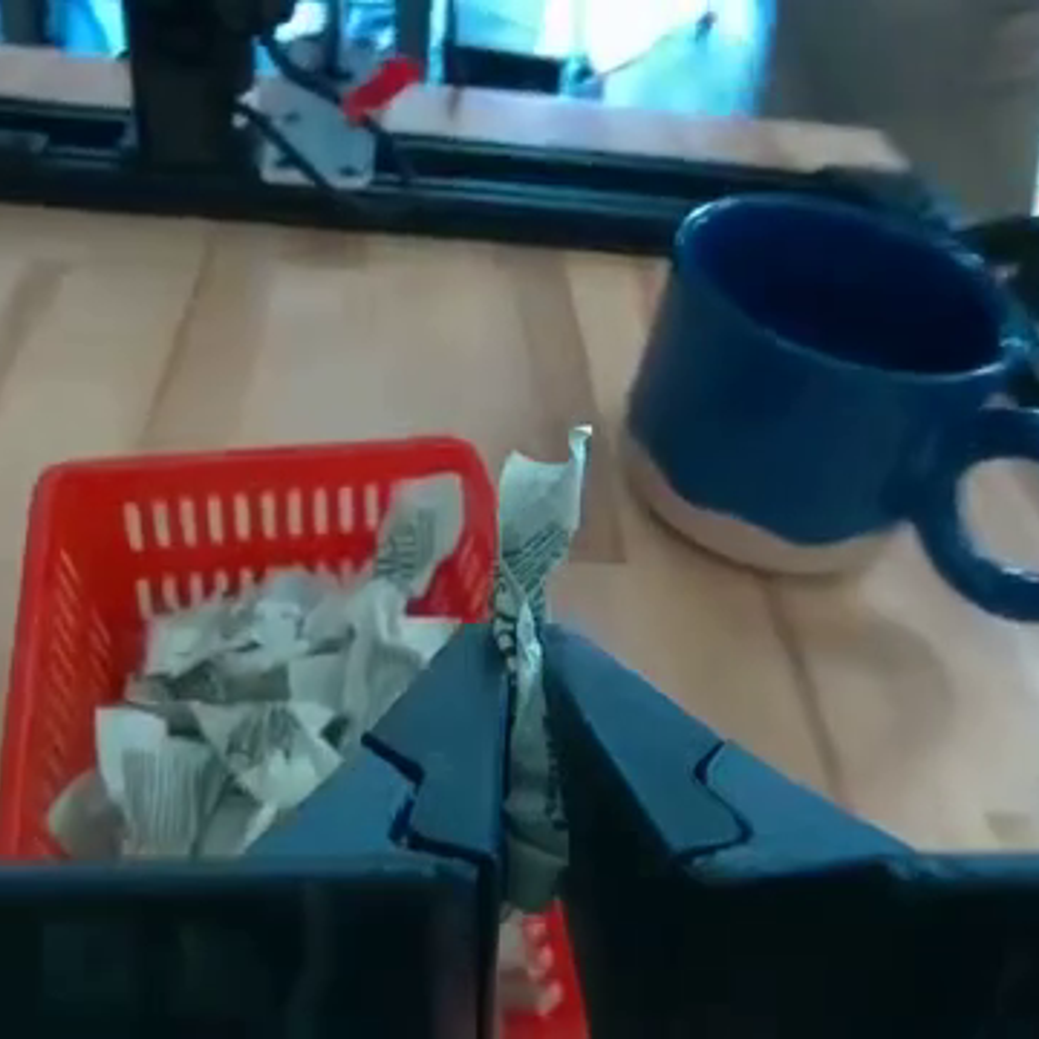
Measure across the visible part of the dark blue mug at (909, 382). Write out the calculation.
True size: about 10.4 cm
Edge pixels: (876, 546), (939, 235)
Size in the image = sqrt((939 - 876)^2 + (546 - 235)^2) = 317 px
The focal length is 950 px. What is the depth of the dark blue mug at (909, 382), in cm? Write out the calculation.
Depth = focal length * true size / size in the image = 950 * 10.4 / 317 = 31.2 cm
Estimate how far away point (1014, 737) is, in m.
0.275
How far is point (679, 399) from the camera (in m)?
0.295
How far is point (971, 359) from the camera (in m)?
0.287
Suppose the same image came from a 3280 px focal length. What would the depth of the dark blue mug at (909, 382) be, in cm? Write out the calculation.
Depth = focal length * true size / size in the image = 3280 * 10.4 / 317 = 107.6 cm
